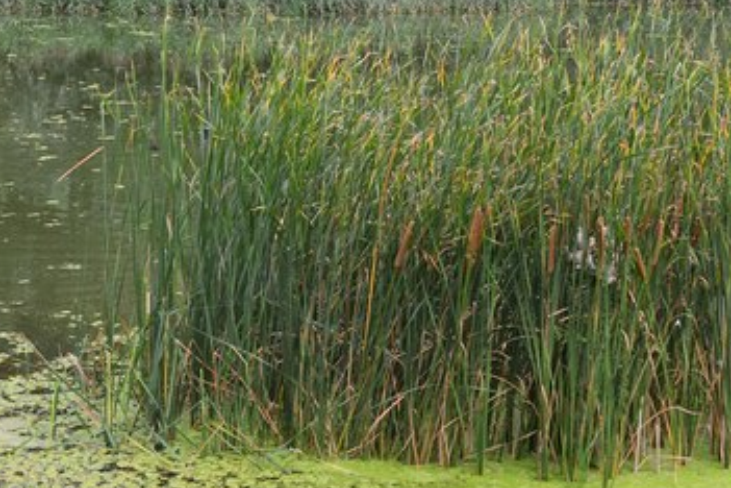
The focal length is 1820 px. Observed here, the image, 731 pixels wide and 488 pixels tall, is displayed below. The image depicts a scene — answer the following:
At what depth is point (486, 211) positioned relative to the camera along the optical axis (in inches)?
194

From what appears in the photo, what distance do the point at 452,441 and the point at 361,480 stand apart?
1.01 feet

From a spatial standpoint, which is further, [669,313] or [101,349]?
[101,349]

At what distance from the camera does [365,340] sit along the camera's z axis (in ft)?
16.3

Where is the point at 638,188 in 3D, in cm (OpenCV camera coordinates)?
(75, -15, 504)

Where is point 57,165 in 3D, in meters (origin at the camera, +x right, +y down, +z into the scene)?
(-1.84, -0.47, 10.77)

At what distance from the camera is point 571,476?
496 cm

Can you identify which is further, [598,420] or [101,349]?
[101,349]

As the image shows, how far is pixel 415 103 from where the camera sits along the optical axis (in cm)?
536

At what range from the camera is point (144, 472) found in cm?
491

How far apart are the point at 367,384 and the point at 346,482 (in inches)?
12.3

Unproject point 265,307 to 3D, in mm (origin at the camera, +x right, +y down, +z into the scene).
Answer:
(-279, 177, 5072)

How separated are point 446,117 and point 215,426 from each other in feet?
3.71

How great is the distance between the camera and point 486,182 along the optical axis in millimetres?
4953

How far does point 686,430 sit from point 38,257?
12.6 ft

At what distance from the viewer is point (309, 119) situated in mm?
5140

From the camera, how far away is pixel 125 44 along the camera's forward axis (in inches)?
722

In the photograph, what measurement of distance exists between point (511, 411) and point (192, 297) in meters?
0.95

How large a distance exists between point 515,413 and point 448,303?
1.18ft

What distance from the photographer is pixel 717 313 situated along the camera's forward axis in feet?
16.8
